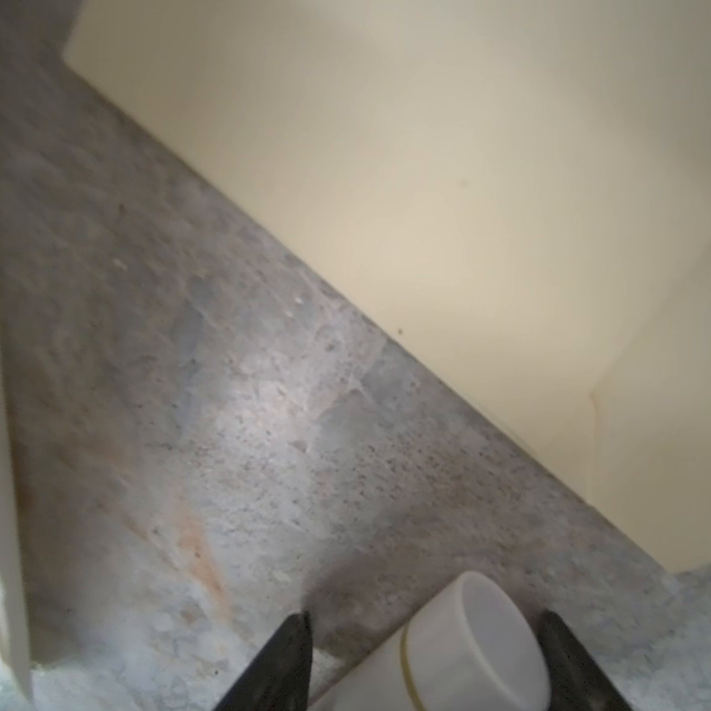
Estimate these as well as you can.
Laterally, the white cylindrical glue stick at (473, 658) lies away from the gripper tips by 1.1 cm to the right.
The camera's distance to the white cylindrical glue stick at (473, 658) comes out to 7.2 cm.
